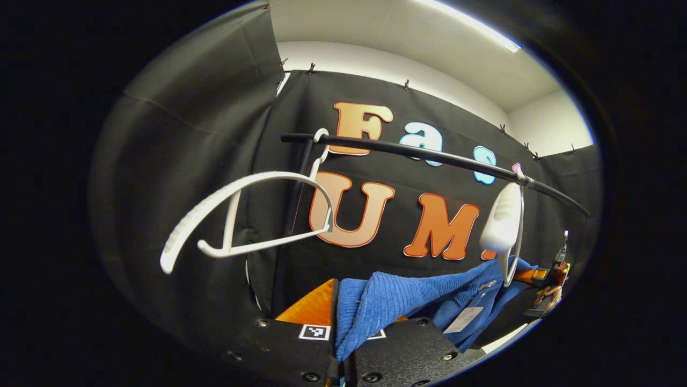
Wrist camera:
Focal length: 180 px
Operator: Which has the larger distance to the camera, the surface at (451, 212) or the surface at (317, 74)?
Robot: The surface at (317, 74)
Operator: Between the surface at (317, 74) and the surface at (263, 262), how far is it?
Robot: 114.3cm
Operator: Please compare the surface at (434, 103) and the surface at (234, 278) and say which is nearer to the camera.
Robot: The surface at (234, 278)
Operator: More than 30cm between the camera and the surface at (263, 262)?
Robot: Yes
